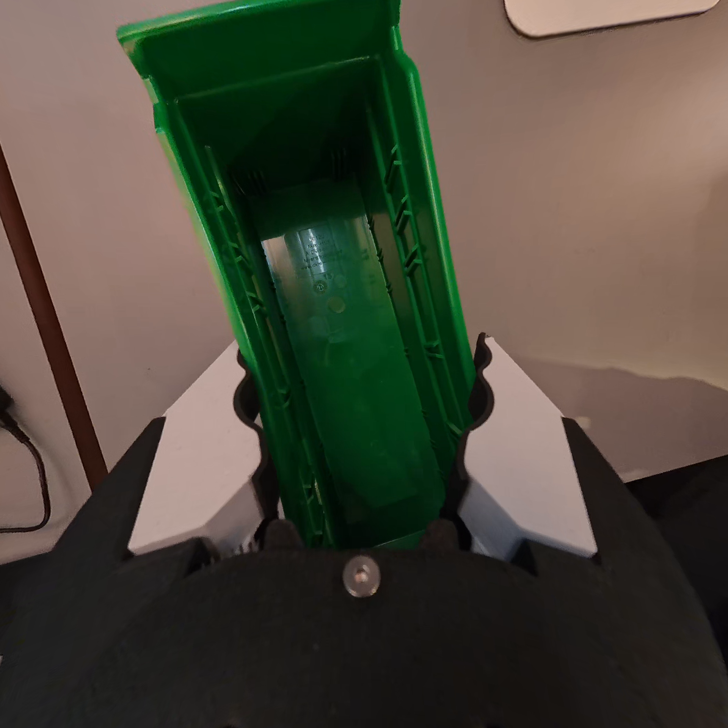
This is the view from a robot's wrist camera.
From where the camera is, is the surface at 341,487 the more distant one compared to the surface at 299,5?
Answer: Yes
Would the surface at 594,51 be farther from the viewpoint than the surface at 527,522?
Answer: Yes
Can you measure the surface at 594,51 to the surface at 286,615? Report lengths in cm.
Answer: 47.6
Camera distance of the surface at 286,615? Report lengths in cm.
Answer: 4.5
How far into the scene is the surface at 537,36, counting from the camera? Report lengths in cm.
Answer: 28.3
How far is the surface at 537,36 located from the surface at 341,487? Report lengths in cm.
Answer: 43.7
